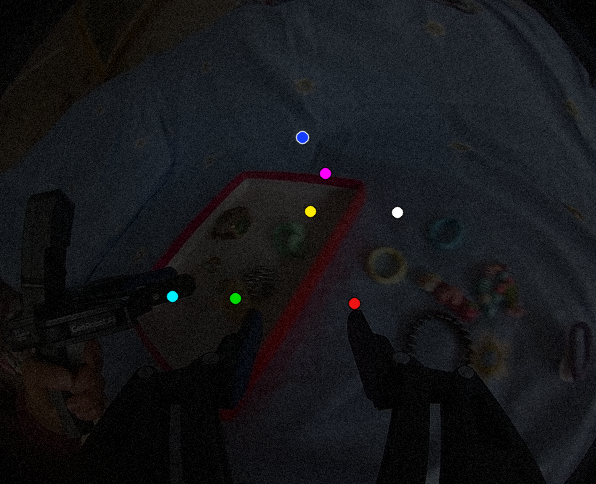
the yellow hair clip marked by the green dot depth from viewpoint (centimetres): 20.5
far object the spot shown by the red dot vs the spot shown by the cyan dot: spot shown by the red dot
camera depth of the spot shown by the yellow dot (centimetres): 28.4
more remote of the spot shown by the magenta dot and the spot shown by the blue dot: spot shown by the blue dot
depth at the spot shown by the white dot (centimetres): 24.3
